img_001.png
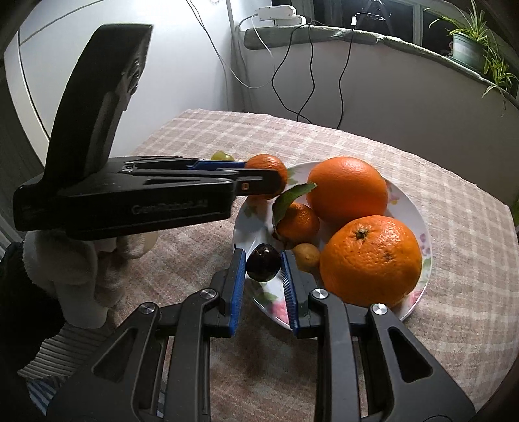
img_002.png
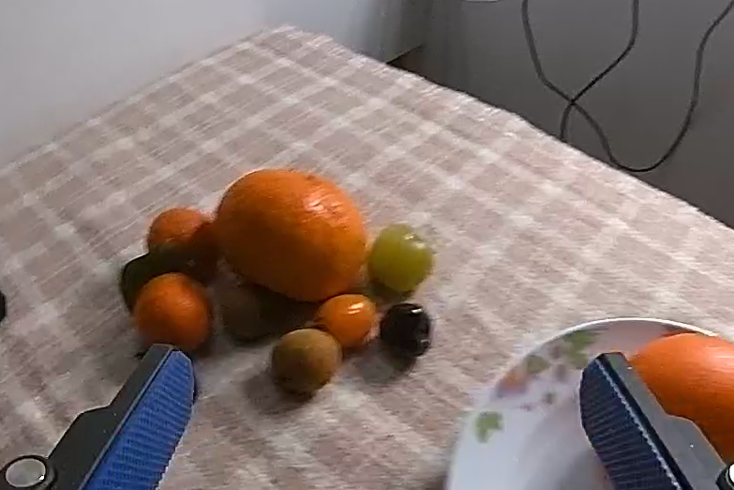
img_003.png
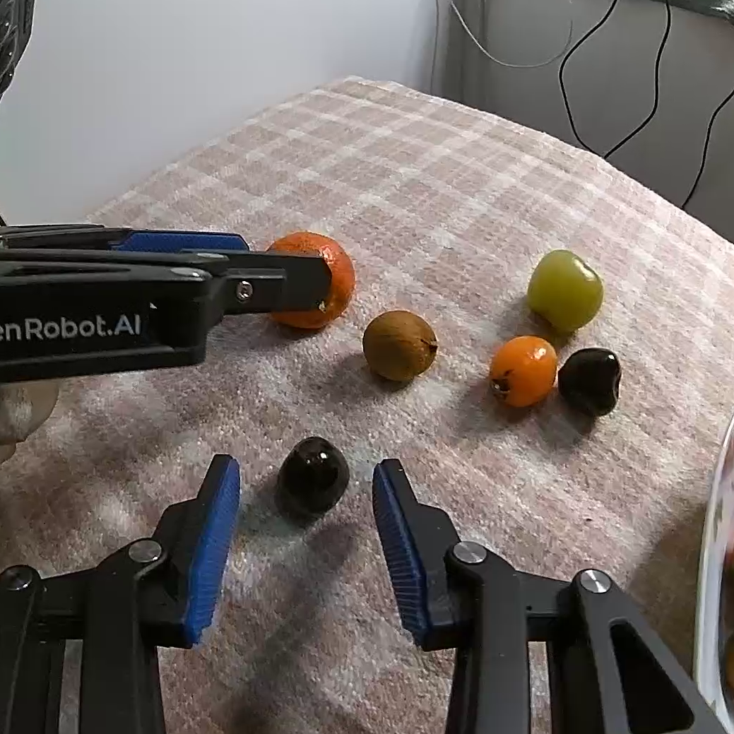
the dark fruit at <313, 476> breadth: 2.1 cm
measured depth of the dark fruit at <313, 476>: 12.4 cm
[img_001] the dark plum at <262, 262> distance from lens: 11.8 cm
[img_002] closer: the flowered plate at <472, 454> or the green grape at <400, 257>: The flowered plate
